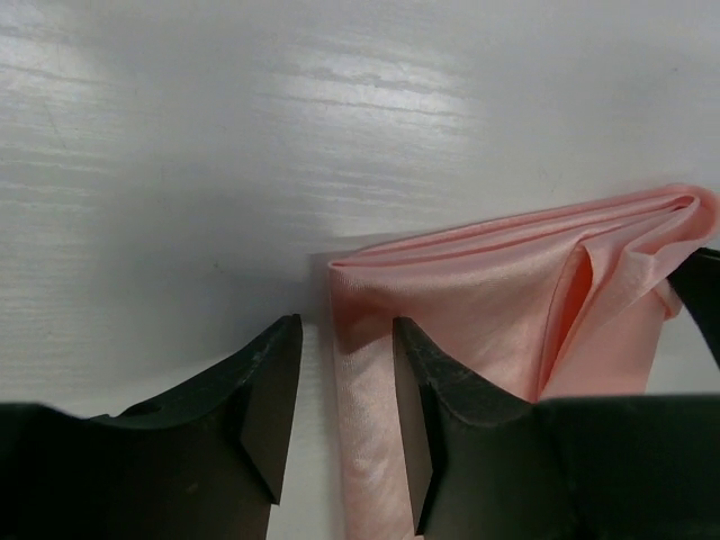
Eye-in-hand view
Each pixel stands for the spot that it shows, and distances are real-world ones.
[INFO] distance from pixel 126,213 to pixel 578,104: 15.3 cm.
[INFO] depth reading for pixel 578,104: 15.7 cm.
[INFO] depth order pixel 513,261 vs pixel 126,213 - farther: Pixel 513,261.
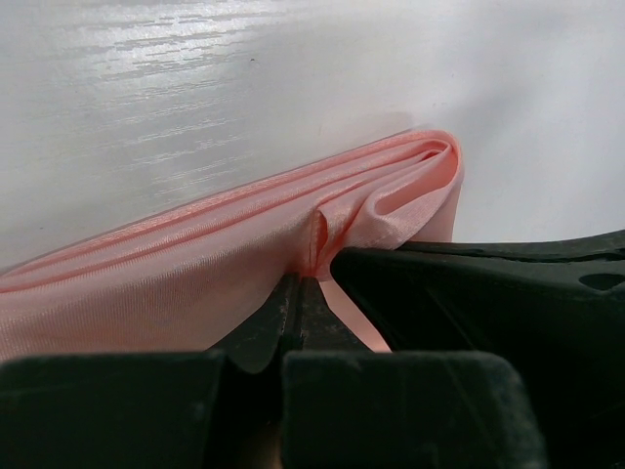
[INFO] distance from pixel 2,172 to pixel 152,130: 3.5 cm.
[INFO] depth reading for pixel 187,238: 11.8 cm.
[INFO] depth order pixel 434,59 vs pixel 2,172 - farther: Pixel 434,59.
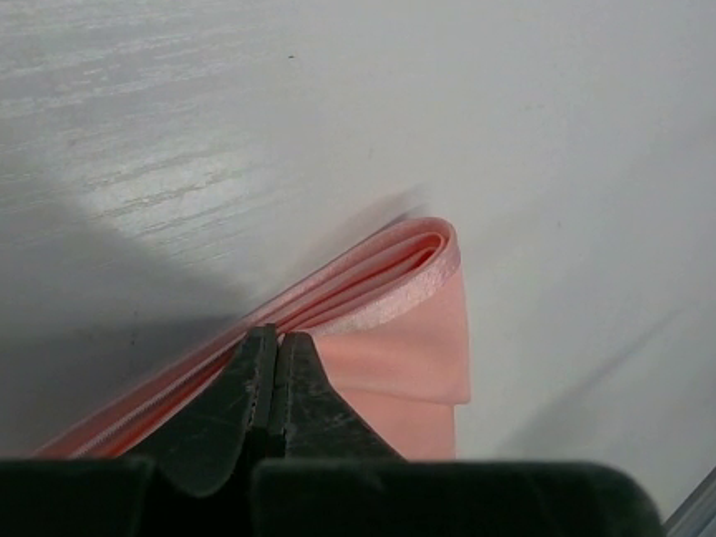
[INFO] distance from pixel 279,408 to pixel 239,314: 5.5 cm.
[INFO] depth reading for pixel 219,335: 14.5 cm.
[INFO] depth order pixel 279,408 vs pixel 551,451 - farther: Pixel 551,451.
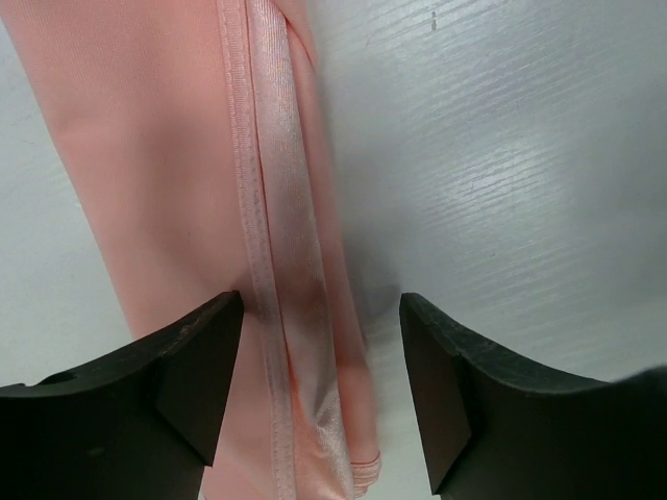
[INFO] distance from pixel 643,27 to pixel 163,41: 14.6 cm.
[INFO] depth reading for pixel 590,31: 12.3 cm.
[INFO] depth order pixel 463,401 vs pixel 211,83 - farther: Pixel 211,83.
